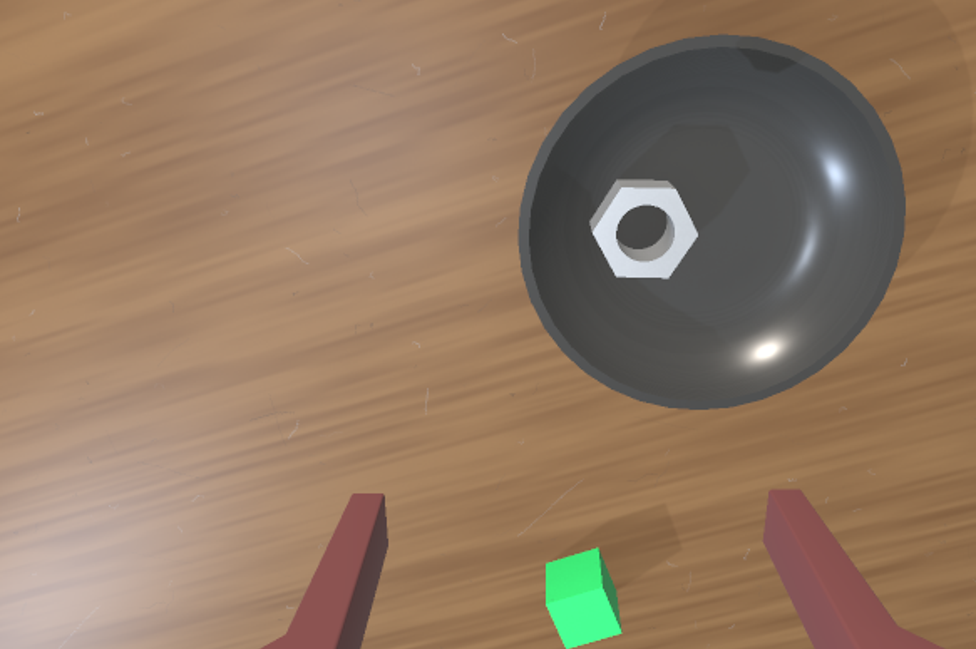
For this frame, decide whether the end effector is aligned with the block at (581, 599) to within 4.8 centimeters.
(A) No
(B) Yes
Answer: A
What horizontal-and-vertical displacement aligns the gripper with the bowl at (754, 203)?
(A) 6 centimeters right; 4 centimeters down
(B) 6 centimeters left; 4 centimeters down
(C) 6 centimeters right; 4 centimeters up
(D) 6 centimeters left; 4 centimeters up
Answer: C
By how much, and which way, is the nut at (657, 253) off to the side of the gripper?
(A) 3 centimeters right
(B) 3 centimeters left
Answer: A
